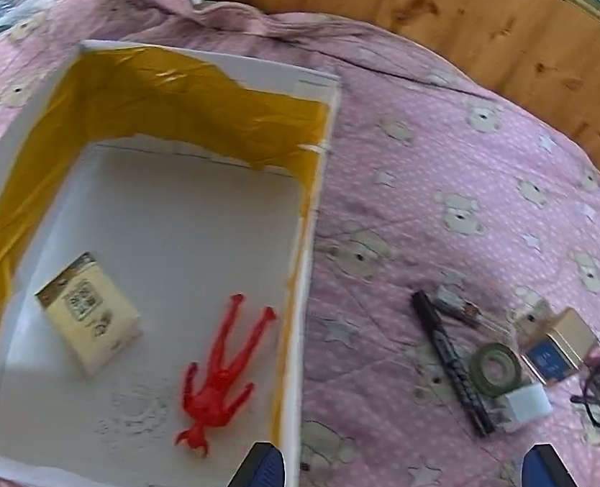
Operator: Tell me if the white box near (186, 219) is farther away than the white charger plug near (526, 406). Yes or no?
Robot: yes
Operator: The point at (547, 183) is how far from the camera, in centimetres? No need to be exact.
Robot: around 49 centimetres
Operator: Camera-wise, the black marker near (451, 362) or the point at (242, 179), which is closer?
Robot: the black marker near (451, 362)
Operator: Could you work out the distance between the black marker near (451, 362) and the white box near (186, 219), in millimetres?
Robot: around 253 millimetres
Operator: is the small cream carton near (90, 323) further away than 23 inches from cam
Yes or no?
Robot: no
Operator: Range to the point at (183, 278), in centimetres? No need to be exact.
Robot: around 34 centimetres
